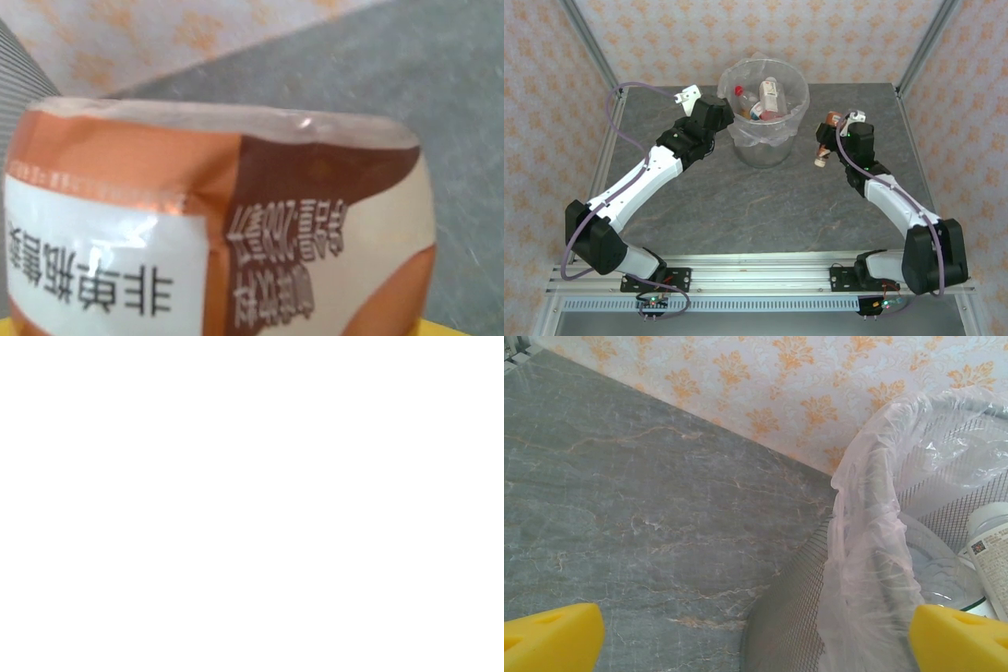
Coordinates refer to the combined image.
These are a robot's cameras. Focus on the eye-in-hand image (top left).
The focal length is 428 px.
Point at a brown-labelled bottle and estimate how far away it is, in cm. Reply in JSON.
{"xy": [216, 262], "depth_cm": 4.8}
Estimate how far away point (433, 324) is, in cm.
7.8
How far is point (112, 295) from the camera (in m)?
0.047
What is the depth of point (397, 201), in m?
0.058
